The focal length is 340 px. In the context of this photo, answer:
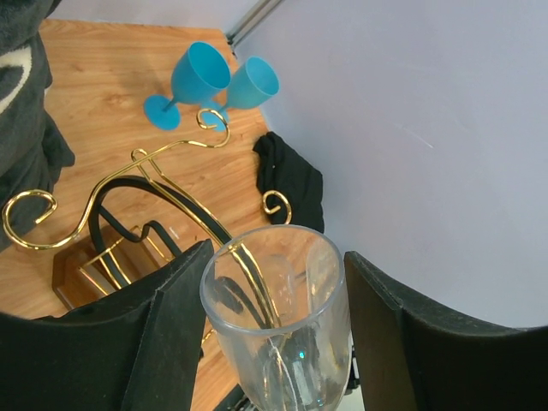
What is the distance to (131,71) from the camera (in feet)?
2.060

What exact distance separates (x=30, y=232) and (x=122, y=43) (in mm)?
393

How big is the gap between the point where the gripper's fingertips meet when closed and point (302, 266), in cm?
1.3

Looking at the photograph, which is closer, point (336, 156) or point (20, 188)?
point (20, 188)

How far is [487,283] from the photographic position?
0.748 m

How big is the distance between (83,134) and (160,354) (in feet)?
1.841

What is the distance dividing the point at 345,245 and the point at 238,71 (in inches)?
21.22

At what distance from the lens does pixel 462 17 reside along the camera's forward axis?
1.993 feet

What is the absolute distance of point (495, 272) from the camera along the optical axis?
0.730 metres

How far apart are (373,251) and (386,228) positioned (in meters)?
0.081

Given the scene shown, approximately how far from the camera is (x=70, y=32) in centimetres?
56.4

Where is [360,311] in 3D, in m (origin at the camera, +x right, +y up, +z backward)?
(0.026, -0.033, -0.106)

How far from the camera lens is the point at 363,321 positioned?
102mm

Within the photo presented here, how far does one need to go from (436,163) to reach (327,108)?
0.937 feet

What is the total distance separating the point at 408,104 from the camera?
0.713 m

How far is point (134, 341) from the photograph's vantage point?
2.53 inches

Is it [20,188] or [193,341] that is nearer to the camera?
[193,341]

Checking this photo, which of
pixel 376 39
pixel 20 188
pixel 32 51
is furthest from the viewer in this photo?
pixel 376 39

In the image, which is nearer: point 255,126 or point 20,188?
point 20,188

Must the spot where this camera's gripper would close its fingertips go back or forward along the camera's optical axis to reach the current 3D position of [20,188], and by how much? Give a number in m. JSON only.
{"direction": "forward", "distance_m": 0.163}

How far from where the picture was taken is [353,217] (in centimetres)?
88.6

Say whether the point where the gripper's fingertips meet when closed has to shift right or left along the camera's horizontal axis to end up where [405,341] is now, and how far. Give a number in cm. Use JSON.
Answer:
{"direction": "right", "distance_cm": 2.7}

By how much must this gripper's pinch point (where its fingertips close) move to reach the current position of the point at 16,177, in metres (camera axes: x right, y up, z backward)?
(-0.234, 0.046, -0.146)

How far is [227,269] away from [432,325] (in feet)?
0.315

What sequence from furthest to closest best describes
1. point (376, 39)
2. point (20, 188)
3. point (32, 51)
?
point (376, 39) → point (20, 188) → point (32, 51)

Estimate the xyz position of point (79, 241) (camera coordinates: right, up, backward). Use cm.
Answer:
(-29.3, -4.9, -48.6)

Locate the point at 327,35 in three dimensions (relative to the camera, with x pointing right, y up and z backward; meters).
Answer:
(0.110, 0.394, -0.757)
